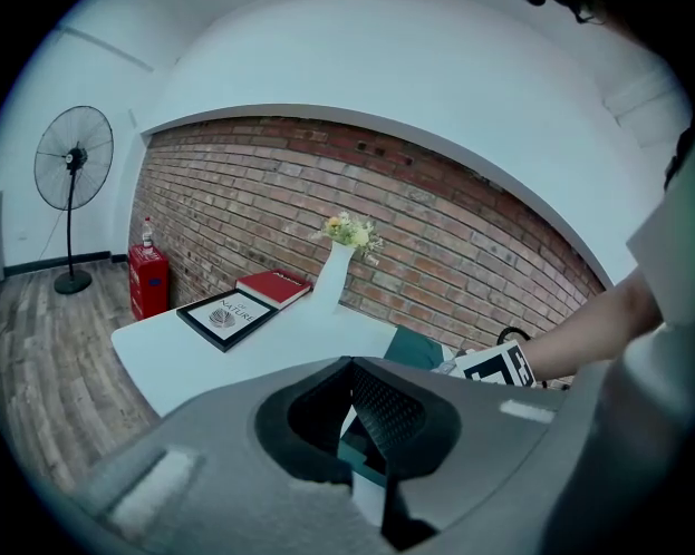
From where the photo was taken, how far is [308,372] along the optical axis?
8.0cm

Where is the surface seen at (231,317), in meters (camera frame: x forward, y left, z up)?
(0.341, 0.270, -0.093)

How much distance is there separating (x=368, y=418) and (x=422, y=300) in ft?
2.025

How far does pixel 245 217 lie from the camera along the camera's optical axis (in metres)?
0.699

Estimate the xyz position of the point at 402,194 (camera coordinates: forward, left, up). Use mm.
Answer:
(577, -205, 312)

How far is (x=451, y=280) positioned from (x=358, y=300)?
37.5 centimetres

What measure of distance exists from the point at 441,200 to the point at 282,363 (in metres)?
0.714

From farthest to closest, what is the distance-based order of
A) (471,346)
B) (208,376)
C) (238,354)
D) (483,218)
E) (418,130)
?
1. (471,346)
2. (483,218)
3. (418,130)
4. (238,354)
5. (208,376)

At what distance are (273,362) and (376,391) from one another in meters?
0.289

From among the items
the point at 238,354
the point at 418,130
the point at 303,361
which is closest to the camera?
the point at 238,354

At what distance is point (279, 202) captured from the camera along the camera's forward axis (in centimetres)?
66.0

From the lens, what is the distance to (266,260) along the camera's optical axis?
71.4cm

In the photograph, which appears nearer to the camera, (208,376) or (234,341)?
(208,376)

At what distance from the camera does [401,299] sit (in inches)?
25.26

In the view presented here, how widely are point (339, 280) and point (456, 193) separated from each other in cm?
55.3

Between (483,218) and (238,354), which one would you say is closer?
(238,354)

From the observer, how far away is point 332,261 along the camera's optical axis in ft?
1.740

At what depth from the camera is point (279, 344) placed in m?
0.343

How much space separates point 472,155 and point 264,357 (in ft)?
2.630

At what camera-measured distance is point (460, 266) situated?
0.583 metres

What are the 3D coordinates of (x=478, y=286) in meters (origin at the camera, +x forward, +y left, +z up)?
(0.580, -0.525, -0.039)

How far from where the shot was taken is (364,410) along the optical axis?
0.274 ft

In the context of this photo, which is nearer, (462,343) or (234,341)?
(234,341)
